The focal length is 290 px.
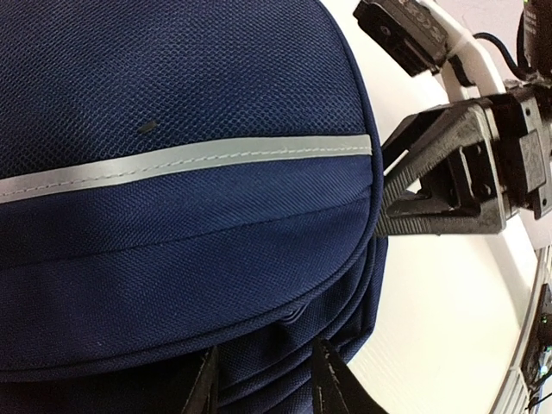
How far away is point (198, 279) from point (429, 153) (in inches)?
4.64

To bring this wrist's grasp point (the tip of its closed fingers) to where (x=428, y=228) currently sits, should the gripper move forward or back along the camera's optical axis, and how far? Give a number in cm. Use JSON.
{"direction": "forward", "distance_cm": 4.4}

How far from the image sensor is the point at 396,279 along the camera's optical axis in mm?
246

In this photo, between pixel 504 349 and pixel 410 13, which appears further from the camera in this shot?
pixel 504 349

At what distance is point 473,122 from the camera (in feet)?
0.376

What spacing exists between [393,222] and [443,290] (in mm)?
195

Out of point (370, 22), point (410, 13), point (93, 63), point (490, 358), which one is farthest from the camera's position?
point (490, 358)

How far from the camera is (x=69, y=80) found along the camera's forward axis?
71 millimetres

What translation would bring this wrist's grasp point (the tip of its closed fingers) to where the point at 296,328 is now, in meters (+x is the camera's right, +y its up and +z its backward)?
(0.012, -0.004, -0.029)

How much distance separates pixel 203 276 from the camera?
92mm

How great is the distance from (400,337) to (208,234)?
21.9 cm

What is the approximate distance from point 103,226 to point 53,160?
2.6 cm

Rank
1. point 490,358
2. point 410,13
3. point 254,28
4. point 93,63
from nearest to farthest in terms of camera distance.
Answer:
point 93,63 < point 254,28 < point 410,13 < point 490,358

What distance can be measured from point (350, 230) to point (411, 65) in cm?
10.9

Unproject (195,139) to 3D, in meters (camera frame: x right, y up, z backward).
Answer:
(-0.023, 0.020, -0.089)

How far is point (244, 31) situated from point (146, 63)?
0.038 m

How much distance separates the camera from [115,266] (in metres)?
0.082

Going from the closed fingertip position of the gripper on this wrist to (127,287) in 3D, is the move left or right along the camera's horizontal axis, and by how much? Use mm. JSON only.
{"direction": "left", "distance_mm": 45}

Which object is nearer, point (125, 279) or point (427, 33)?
point (125, 279)

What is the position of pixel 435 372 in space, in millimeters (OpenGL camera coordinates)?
(166, -170, -227)

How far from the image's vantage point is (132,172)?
8.0 centimetres

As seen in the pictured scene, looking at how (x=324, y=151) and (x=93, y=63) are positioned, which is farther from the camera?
(x=324, y=151)

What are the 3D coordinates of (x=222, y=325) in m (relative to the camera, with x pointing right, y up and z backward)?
(-0.015, -0.041, -0.091)

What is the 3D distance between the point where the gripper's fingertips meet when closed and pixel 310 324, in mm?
39

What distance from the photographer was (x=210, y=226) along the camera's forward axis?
3.78 inches

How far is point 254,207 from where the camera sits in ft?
0.330

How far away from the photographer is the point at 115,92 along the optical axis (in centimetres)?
7.7
